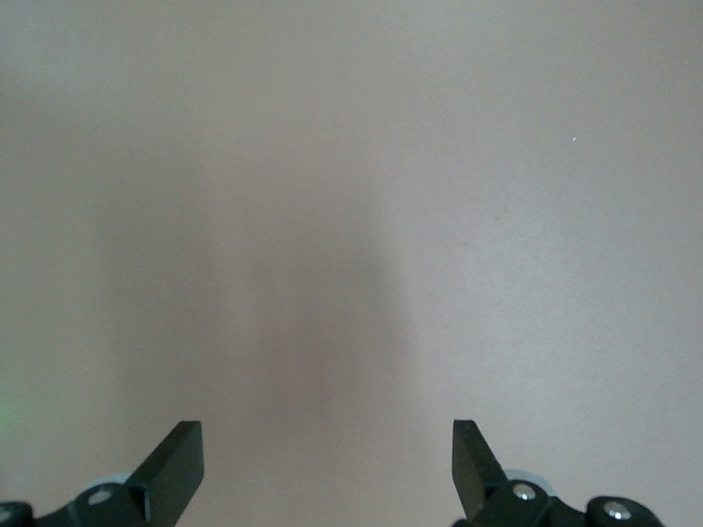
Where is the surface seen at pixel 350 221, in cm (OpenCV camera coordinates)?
(-0.4, -4.5, 40.5)

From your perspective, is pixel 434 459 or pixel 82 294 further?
pixel 82 294

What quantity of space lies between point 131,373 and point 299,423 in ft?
0.61

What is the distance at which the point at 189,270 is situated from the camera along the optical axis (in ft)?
1.42

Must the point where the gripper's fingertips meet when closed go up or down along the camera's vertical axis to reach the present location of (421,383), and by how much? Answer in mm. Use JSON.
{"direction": "down", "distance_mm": 42}

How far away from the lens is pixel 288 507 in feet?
1.30

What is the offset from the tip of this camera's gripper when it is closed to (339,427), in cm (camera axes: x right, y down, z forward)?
(-0.4, 8.5, 22.9)

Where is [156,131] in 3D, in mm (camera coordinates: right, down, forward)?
(-211, -146, 449)

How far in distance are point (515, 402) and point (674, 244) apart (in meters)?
0.19

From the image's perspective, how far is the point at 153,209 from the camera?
1.456 feet

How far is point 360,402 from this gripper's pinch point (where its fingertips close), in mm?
236

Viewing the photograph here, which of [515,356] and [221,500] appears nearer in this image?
[515,356]

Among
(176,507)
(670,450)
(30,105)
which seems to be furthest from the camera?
(30,105)

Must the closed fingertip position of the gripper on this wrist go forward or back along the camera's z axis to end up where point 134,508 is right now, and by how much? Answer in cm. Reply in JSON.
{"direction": "back", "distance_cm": 6.4}

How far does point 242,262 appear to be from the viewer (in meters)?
0.42

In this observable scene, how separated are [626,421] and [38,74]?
69.5cm

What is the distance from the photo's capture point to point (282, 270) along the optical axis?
16.30 inches

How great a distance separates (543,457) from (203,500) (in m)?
0.32

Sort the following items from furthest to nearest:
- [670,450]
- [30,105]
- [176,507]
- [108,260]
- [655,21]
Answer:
[30,105], [108,260], [655,21], [670,450], [176,507]

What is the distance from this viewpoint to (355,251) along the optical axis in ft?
1.32

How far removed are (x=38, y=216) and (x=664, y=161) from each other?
0.62 m

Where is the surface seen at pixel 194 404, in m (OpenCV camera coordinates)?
(-0.159, 0.135, 0.421)

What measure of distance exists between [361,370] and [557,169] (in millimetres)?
251

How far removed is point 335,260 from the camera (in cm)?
40.5

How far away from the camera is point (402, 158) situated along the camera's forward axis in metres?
0.40

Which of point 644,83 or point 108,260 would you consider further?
point 108,260

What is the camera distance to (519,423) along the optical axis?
366 millimetres
